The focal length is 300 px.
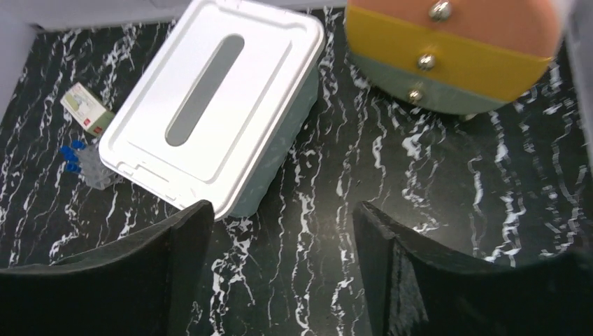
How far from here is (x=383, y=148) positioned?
0.48 m

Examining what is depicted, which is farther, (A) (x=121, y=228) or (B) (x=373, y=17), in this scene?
(A) (x=121, y=228)

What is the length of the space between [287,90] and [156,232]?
11.44 inches

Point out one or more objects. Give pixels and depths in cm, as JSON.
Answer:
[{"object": "rack", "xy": [94, 171], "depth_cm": 52.3}]

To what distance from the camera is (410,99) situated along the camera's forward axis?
0.43 m

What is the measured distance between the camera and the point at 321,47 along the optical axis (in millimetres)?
387

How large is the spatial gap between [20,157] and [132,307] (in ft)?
2.52

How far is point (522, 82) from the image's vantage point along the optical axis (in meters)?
0.33

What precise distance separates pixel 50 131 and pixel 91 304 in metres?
0.75

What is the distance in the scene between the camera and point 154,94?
0.40 m

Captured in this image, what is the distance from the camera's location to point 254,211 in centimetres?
47.7

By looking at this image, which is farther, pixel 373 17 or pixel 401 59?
pixel 401 59

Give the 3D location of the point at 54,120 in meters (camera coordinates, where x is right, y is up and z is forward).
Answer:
(-0.516, 0.107, 0.638)

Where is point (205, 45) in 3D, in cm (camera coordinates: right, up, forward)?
(-12.4, 17.0, 41.0)

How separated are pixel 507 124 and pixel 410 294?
0.49m

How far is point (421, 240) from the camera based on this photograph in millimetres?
91

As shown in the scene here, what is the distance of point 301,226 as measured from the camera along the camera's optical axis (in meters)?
0.47

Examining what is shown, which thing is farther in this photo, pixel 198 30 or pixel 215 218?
pixel 198 30
